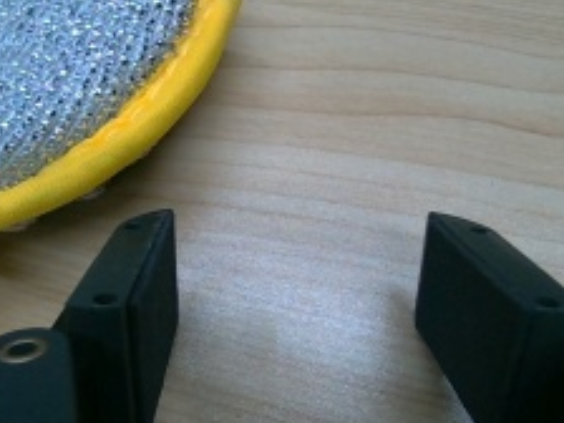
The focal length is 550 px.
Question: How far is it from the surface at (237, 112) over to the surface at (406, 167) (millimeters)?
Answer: About 43 millimeters.

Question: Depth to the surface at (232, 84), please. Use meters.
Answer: About 0.140 meters.

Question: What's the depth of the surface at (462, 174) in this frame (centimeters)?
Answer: About 12.9 centimeters.

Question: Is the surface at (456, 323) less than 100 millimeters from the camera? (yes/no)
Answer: Yes.

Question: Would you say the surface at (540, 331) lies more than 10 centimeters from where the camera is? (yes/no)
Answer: No.

